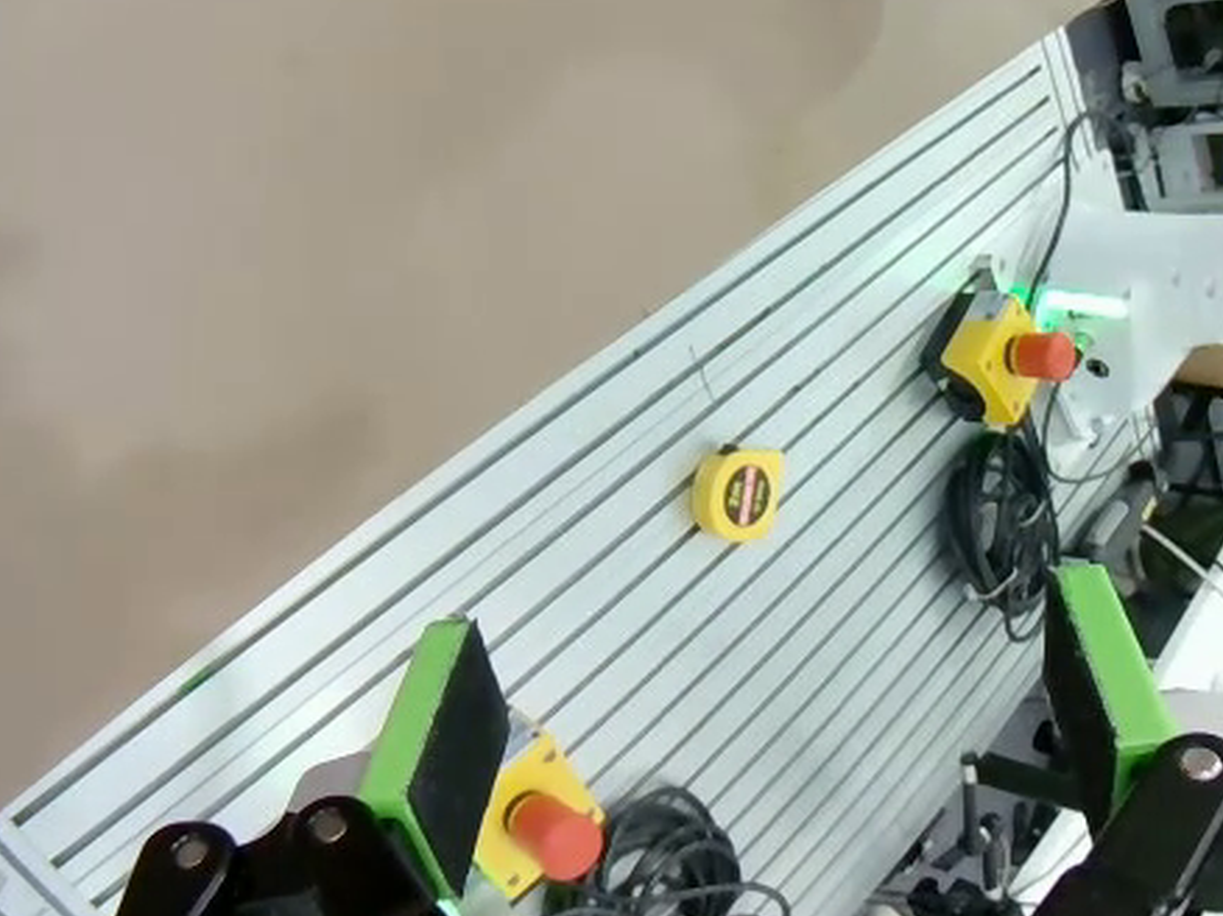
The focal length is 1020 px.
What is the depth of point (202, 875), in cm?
8.6
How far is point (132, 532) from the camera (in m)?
0.283
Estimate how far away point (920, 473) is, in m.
0.795
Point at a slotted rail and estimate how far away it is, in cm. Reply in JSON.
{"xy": [780, 372], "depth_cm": 68.2}
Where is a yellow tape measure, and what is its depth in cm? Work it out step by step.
Position in the image: (744, 492)
Endpoints: (729, 539), (740, 447)
Size in the image = √((740 − 729)² + (539 − 447)²) = 93 px
Real size ≈ 5.8 cm
Depth = focal length × real size / size in the image = 1020 × 5.8 / 93 = 63.6 cm
